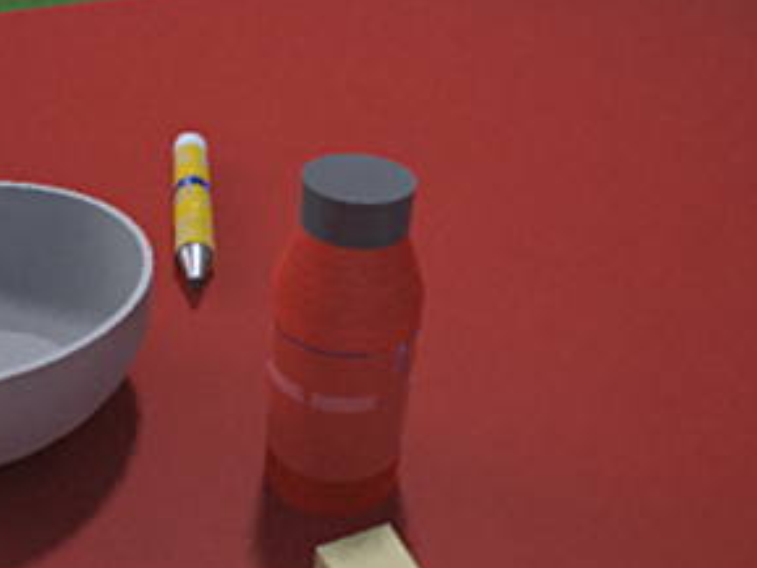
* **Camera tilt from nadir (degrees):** 58
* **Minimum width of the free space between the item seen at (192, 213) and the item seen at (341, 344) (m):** 0.081
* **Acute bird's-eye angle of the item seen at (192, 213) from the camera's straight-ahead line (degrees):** 15
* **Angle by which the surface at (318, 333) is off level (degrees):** 90
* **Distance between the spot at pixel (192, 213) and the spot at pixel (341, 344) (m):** 0.174
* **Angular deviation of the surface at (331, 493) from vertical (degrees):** 0
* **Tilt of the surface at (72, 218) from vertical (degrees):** 4
